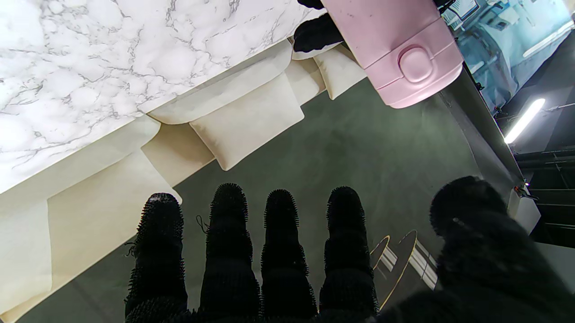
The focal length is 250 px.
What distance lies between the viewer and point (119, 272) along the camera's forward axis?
1.522 feet

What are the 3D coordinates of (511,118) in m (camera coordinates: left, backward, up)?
(-2.650, -2.781, 0.535)

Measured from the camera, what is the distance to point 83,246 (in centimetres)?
44.7

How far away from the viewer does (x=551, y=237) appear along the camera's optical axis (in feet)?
7.143

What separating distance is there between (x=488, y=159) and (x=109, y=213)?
1442 mm

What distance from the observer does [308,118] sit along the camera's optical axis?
30.11 inches

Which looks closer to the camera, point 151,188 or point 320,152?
point 151,188

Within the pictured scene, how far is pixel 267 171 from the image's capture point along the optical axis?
673 mm

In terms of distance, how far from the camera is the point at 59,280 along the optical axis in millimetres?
420

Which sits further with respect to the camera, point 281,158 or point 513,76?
point 513,76

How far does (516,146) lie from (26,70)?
406.8 cm

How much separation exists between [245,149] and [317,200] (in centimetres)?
25.7

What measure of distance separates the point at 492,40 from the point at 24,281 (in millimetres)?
2845

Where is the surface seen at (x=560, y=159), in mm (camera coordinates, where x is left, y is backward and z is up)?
(-2814, -2417, 58)

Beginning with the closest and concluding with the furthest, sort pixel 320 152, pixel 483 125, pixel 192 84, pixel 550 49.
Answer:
pixel 192 84 → pixel 320 152 → pixel 483 125 → pixel 550 49

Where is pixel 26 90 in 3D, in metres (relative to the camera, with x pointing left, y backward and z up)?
(0.220, -0.207, 0.064)

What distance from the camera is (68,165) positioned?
17.55 inches

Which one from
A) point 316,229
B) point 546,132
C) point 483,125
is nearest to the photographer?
point 316,229

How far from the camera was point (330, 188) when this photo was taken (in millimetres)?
743

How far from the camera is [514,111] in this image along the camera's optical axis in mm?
2810

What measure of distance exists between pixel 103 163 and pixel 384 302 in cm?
77.3

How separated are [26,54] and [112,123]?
205 mm
